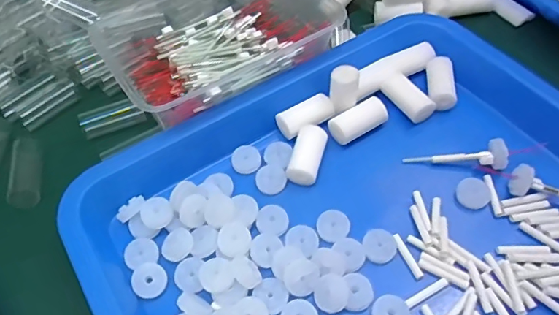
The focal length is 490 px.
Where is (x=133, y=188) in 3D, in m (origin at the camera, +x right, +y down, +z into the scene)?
(-0.100, 0.021, 0.336)

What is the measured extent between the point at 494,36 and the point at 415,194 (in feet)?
0.714

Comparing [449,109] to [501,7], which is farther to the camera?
[501,7]

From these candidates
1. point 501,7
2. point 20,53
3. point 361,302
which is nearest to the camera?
point 361,302

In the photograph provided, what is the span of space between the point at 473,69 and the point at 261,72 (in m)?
0.163

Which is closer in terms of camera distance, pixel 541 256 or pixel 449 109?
pixel 541 256

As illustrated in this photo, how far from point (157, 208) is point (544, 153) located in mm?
270

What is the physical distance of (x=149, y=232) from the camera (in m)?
0.318

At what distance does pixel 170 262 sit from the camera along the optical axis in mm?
308

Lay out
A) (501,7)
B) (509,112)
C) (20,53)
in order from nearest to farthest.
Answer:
(509,112), (20,53), (501,7)

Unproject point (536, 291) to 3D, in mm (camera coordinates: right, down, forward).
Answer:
(145, 76, 285)

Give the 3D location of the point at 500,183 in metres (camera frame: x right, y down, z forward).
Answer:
(0.147, 0.017, 0.333)

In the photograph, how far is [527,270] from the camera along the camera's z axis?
294 mm

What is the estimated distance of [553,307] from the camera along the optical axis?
0.281 m

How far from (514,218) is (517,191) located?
0.019 metres

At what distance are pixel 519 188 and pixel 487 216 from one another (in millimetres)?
28

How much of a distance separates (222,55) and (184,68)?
3.4 centimetres

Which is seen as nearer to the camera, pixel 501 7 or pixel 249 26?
pixel 249 26

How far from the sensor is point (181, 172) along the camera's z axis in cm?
36.0

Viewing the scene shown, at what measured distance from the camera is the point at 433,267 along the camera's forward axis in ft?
0.982

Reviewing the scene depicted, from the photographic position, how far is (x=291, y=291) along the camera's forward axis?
29.0cm

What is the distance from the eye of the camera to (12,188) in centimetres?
33.2

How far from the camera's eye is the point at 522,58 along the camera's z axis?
1.507 ft
